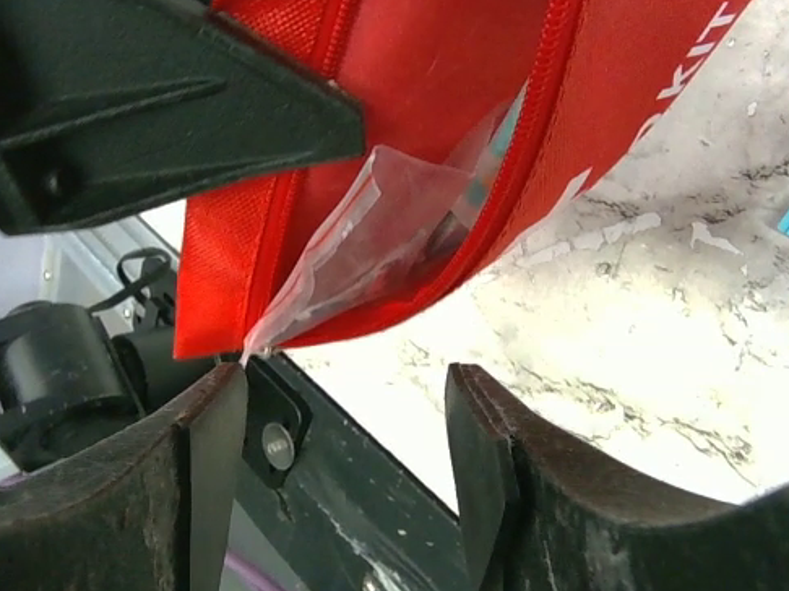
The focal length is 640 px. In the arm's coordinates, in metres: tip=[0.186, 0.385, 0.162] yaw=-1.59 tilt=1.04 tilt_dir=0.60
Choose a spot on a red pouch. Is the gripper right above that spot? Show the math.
Red pouch: at (427, 8)
Going straight down, the gripper lands at: (606, 316)
Gap right in the image ≈ 0.011 m (measured in the arm's xy plane; from this camera angle, the point appears left of the landing spot)
Gap up in the image ≈ 0.083 m
Image right, in the arm's axes = (cos(yaw), sin(yaw)) = (cos(-1.59), sin(-1.59)) = (-0.019, -1.000)
Image up, in the arm's axes = (-sin(yaw), cos(yaw)) = (1.000, -0.019)
Move = gap right × image right + gap up × image up = 0.011 × (-0.019, -1.000) + 0.083 × (1.000, -0.019) = (0.083, -0.013) m
New position = tip + move = (0.186, 0.385) + (0.083, -0.013) = (0.269, 0.372) m
Distance to move = √(0.083² + (-0.013)²) = 0.084 m
Lined up (within 0.02 m)? 0.084 ≥ 0.02, so no
